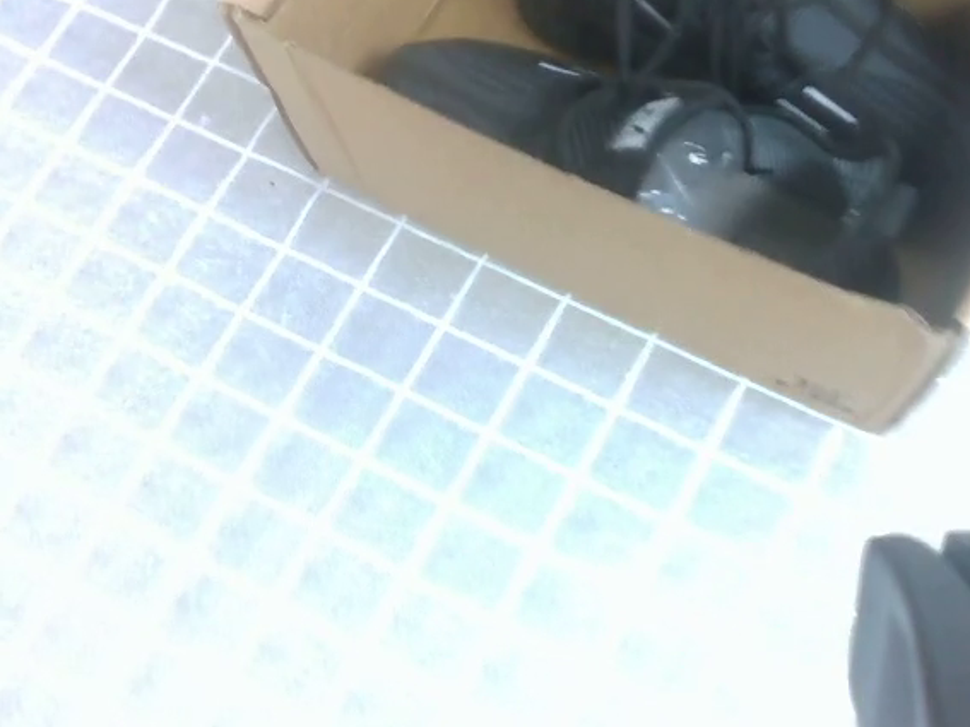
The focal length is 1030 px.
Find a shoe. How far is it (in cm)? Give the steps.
Pixel: (613, 132)
Opposite edges: (424, 41), (885, 229)
Apparent size = √((885 - 424)² + (229 - 41)²) = 498 px
True size ≈ 23.8 cm
Depth = focal length × true size / apparent size = 1030 × 23.8 / 498 = 49.2 cm
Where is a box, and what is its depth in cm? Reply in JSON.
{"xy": [857, 358], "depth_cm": 40.4}
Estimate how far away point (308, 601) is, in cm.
47.6
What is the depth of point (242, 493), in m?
0.495
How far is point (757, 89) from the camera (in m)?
0.467
